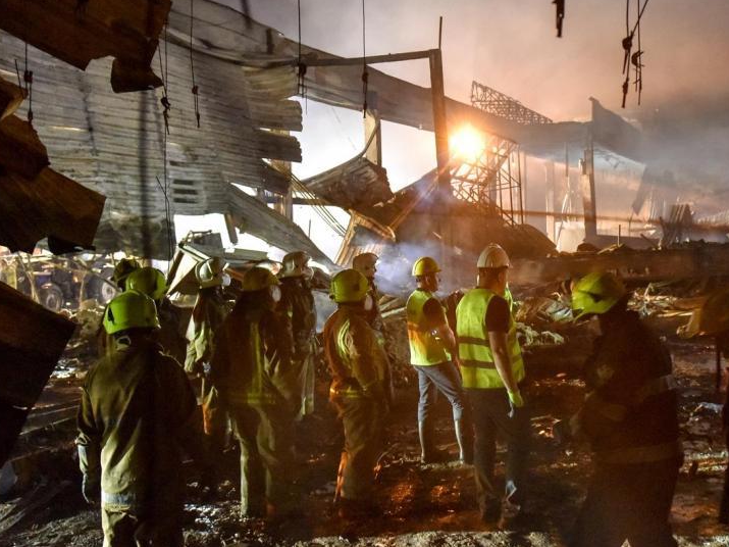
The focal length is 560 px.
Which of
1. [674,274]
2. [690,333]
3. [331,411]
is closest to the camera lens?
[690,333]

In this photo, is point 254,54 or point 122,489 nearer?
point 122,489

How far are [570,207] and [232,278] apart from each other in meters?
35.0

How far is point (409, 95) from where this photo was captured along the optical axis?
18360mm

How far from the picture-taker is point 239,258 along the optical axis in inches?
452

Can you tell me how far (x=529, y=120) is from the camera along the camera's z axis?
97.4ft

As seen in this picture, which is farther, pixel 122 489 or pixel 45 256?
pixel 45 256

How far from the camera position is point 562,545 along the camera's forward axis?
4336 millimetres

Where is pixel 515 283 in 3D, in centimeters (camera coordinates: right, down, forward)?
(455, 29, 1632)

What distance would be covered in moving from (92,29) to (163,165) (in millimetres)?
7608

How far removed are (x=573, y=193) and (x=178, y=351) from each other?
124 feet

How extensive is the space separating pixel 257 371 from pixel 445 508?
222cm

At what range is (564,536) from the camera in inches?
176

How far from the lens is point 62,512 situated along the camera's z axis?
619cm

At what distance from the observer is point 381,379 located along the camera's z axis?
540 cm

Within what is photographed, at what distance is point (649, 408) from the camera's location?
3.00m

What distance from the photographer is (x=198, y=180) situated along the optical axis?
35.9 ft

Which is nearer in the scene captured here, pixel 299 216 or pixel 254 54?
pixel 254 54

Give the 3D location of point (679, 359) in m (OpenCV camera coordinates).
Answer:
(6.14, 1.68, 10.15)

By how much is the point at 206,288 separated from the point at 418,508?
3442mm

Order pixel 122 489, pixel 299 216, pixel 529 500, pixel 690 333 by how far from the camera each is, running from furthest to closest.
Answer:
pixel 299 216 → pixel 529 500 → pixel 122 489 → pixel 690 333

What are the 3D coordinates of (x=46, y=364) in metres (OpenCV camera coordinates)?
(-1.36, 0.40, 2.73)

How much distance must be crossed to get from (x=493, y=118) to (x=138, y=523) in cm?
2170
